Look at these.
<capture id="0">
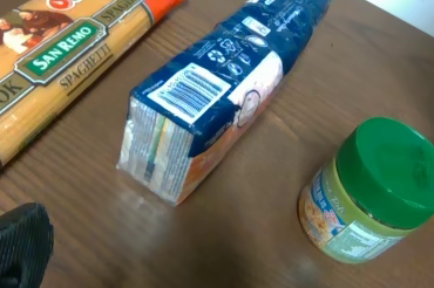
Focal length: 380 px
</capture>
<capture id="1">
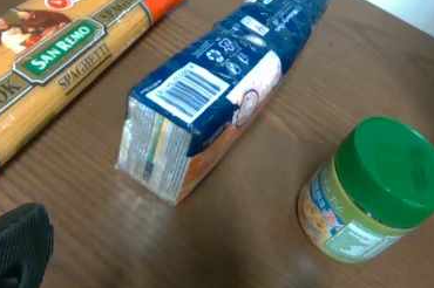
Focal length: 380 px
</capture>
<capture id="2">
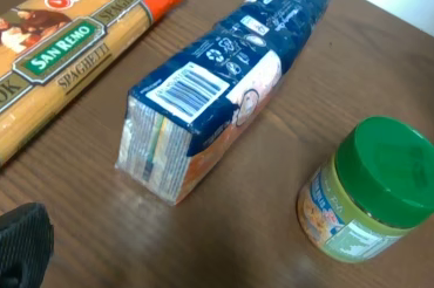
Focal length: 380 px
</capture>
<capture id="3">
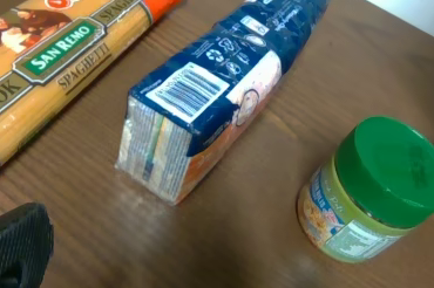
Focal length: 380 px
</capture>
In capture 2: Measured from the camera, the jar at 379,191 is 21 cm away.
